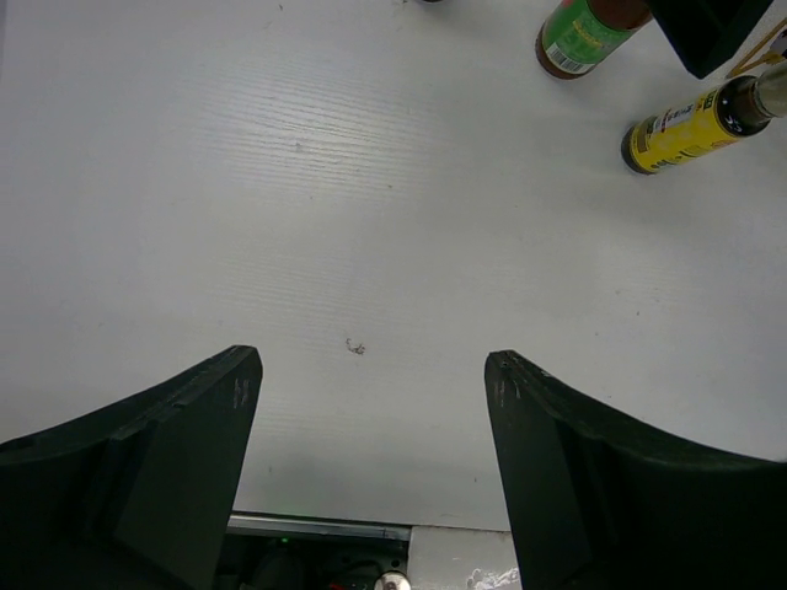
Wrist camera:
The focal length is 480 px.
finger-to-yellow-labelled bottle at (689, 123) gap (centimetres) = 29
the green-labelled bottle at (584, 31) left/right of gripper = right
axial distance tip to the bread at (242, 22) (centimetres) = Not in view
